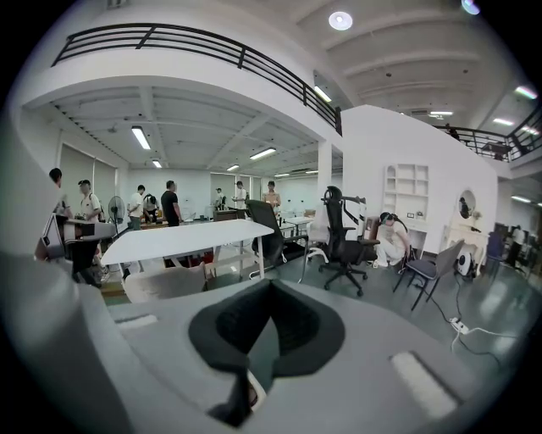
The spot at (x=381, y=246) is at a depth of 1.74 m.
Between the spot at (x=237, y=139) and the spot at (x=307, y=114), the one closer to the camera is the spot at (x=307, y=114).
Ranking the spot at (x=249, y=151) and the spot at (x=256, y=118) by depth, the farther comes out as the spot at (x=249, y=151).
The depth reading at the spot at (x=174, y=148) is 3.19 m.
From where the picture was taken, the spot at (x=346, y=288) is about 1.28 m away.
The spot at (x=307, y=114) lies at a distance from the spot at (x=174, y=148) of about 3.93 m.
